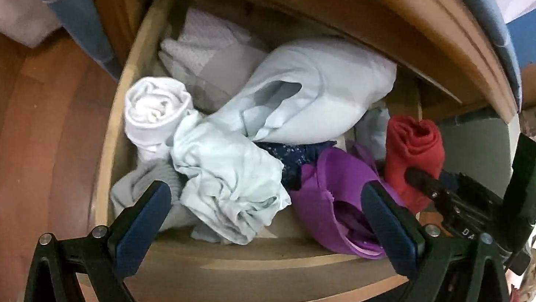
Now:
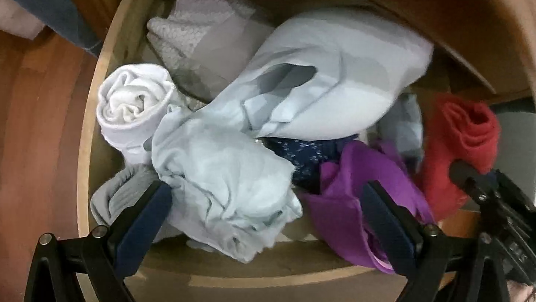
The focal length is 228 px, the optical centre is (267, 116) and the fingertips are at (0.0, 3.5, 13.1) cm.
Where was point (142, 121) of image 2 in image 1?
[165, 122]
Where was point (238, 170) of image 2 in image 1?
[243, 162]
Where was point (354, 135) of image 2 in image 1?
[331, 141]
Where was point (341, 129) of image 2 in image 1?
[321, 134]
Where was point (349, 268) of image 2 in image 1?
[332, 255]
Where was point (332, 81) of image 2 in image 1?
[313, 95]
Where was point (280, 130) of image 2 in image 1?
[271, 135]
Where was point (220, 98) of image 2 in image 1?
[225, 108]
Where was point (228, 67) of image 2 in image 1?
[230, 84]
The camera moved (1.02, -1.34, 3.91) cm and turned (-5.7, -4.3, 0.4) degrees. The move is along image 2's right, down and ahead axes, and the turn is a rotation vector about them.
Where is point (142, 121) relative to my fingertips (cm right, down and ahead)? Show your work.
Same point in image 1: (165, 122)
Lens distortion: too large to triangulate
Estimated depth ≈ 11.6 cm
Right of the camera ≈ -7.1 cm
Down from the camera ≈ 0.3 cm
From the fingertips = (right, down, depth) − fingertips = (-7.1, 0.3, 11.6) − (0.0, 3.5, 13.1) = (-7.1, -3.2, -1.5) cm
Between the fingers? no
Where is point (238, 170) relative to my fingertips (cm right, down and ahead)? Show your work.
Same point in image 1: (243, 162)
Lens distortion: small
Corrected for the turn = (243, 162) rotated by (5.7, 4.3, -0.4) degrees = (261, 139)
Shift in y = 139 − 170 = -31 px
Pixels from centre = 139 − 116 = 23 px
Depth = (focal length × move down − pixels from centre × move ahead) ÷ shift = (228 × (-1.34) − 23 × 3.91) ÷ (-31) = (-305.52 − 89.93) ÷ (-31) = -395.45 ÷ (-31) = 12.8 cm
Right of the camera = (x − centre x) × depth ÷ focal length = (238 − 267) × 12.8 ÷ 228 = -1.6 cm
Down from the camera = (y − centre y) × depth ÷ focal length = (170 − 116) × 12.8 ÷ 228 = 3.0 cm
From the fingertips = (right, down, depth) − fingertips = (-1.6, 3.0, 12.8) − (0.0, 3.5, 13.1) = (-1.6, -0.5, -0.3) cm
Between the fingers? yes
